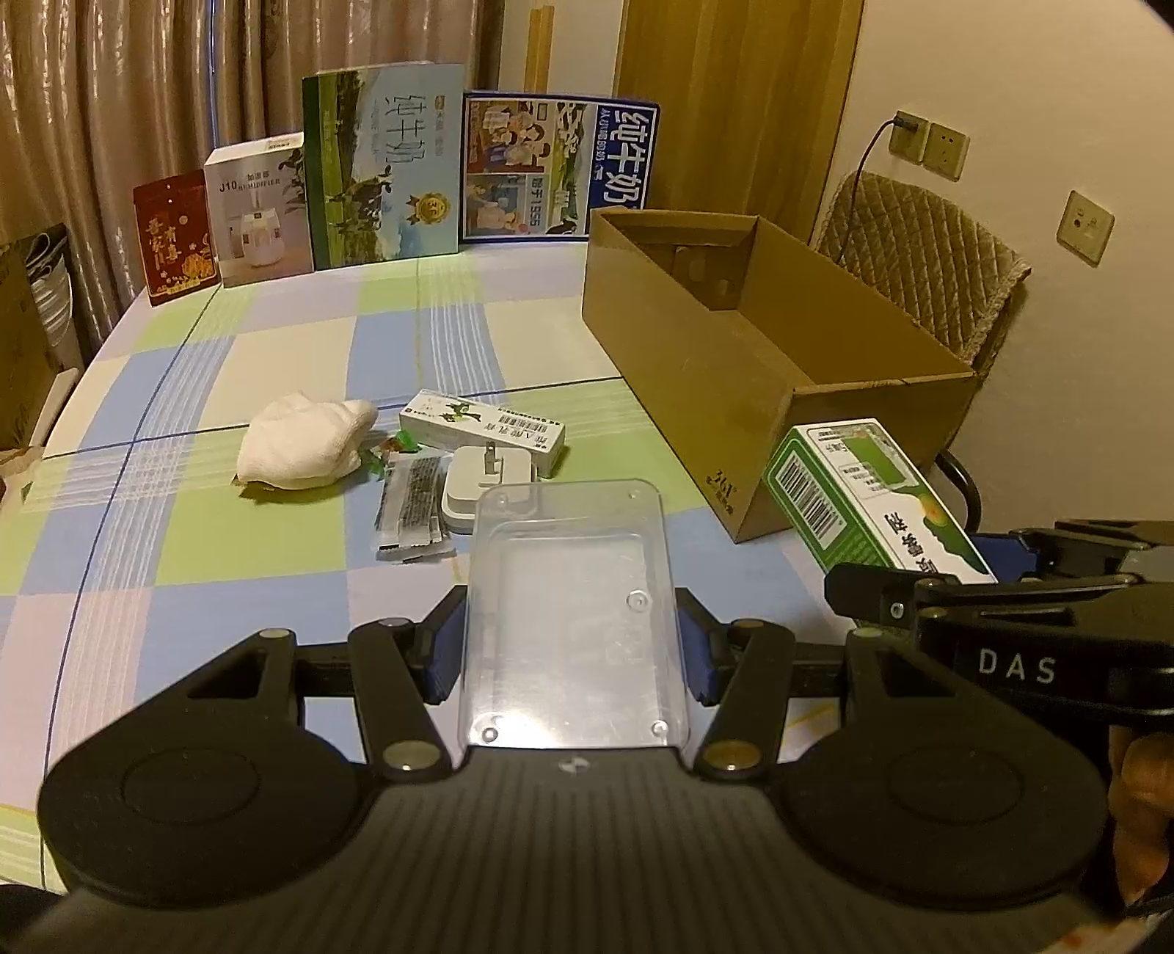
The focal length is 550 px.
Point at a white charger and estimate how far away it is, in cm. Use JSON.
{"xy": [475, 468], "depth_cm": 37.0}
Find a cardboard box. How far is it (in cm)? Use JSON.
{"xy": [666, 296], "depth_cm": 40.0}
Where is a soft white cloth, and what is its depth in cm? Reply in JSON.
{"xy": [299, 445], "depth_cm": 35.0}
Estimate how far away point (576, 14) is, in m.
0.761
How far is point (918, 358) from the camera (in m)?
0.403
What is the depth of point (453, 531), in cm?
36.0
